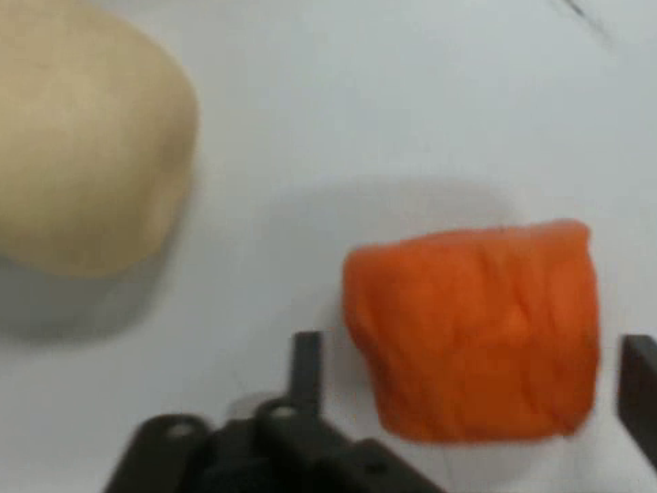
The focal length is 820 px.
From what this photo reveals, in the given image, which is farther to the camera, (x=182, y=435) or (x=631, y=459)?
(x=631, y=459)

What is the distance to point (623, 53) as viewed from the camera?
242 mm

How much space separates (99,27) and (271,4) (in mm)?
63

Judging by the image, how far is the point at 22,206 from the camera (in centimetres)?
19.1

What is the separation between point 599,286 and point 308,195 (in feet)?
0.292

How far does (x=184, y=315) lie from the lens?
0.245 metres

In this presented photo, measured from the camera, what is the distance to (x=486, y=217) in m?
0.242

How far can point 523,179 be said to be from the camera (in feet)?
0.794

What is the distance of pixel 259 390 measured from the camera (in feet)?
0.796

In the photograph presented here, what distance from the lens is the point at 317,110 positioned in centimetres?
24.6

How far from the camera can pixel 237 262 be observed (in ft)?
0.805

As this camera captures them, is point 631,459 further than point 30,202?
Yes

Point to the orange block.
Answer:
[476, 330]

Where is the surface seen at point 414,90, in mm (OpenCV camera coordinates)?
(26, -47, 245)

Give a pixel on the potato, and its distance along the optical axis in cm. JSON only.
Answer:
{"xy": [37, 121], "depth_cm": 19.1}

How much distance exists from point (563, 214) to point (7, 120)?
15.2 centimetres

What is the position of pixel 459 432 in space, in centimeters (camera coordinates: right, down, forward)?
(2.8, 4.0, 18.0)

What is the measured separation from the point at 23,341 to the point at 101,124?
86 mm

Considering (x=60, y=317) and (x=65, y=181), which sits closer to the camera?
(x=65, y=181)
